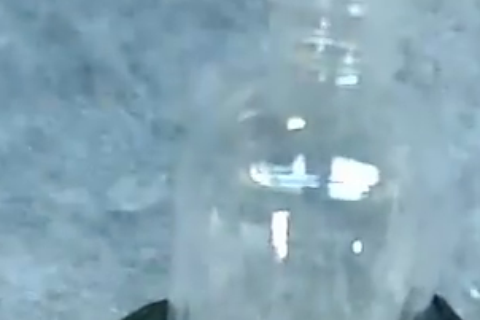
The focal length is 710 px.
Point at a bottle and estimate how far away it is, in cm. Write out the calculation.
Pixel: (301, 268)
Edge pixels: (174, 255), (433, 280)
Size in pixels = √((433 − 174)² + (280 − 255)²) = 260 px
Physical size ≈ 4.6 cm
Distance from the camera = focal length × physical size ÷ size in pixels = 710 × 4.6 ÷ 260 = 12.6 cm
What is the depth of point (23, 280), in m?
0.134
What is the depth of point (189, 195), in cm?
12.4
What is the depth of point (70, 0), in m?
0.114
